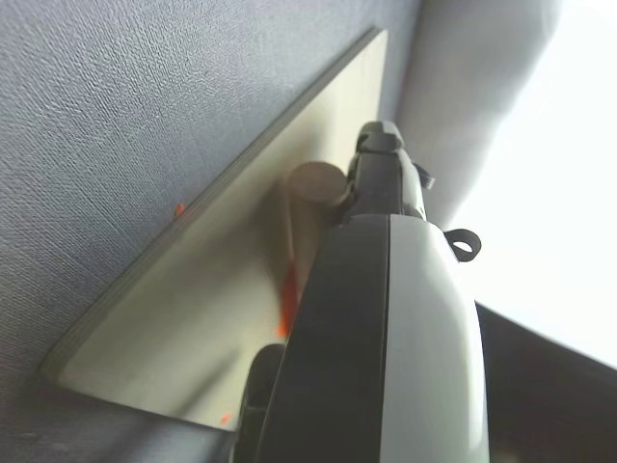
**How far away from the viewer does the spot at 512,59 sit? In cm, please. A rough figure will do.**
~24 cm.

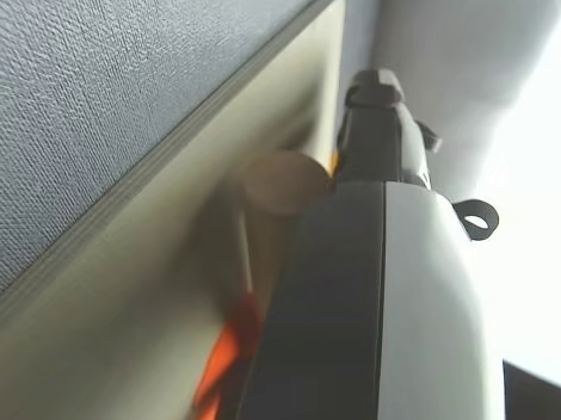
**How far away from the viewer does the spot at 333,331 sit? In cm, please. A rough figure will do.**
~6 cm.

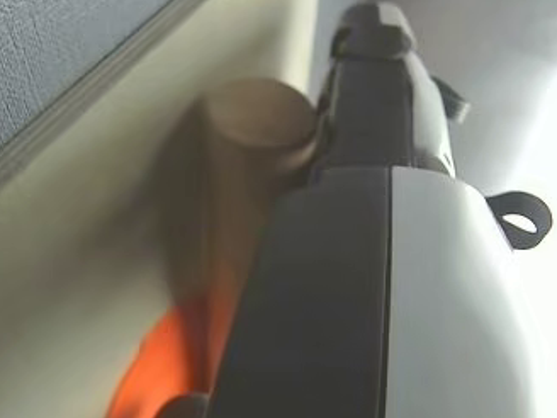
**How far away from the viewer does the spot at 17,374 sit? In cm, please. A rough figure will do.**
~11 cm.

